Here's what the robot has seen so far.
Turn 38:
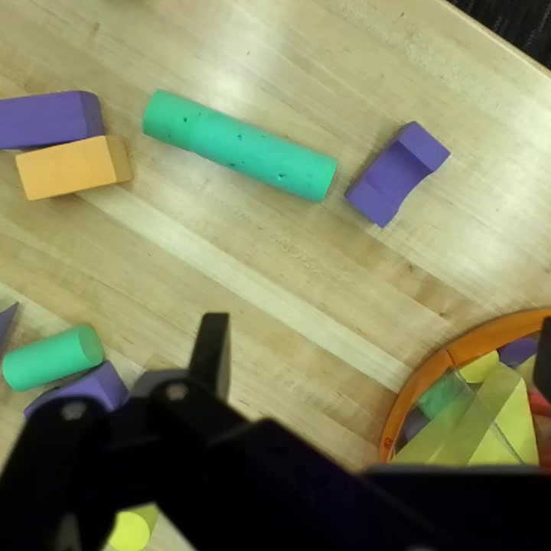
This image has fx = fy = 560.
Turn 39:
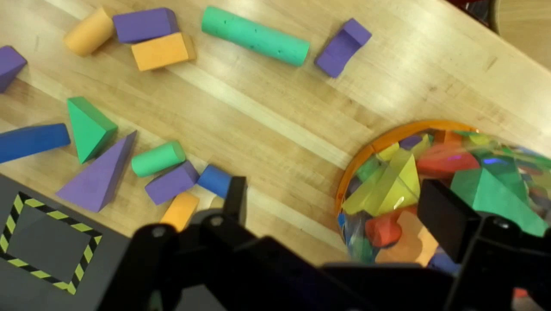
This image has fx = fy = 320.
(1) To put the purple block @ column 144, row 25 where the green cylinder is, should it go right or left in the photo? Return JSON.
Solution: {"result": "right"}
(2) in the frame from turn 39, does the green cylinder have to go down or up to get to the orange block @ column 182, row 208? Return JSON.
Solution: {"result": "down"}
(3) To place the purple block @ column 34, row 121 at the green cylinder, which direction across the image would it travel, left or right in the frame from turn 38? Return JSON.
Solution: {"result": "right"}
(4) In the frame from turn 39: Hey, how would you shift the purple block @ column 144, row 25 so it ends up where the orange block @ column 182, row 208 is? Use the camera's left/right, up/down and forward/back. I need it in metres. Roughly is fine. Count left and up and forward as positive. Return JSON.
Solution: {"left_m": -0.03, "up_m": -0.27, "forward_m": 0.08}
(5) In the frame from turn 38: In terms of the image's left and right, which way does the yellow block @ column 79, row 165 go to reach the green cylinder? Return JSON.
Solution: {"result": "right"}
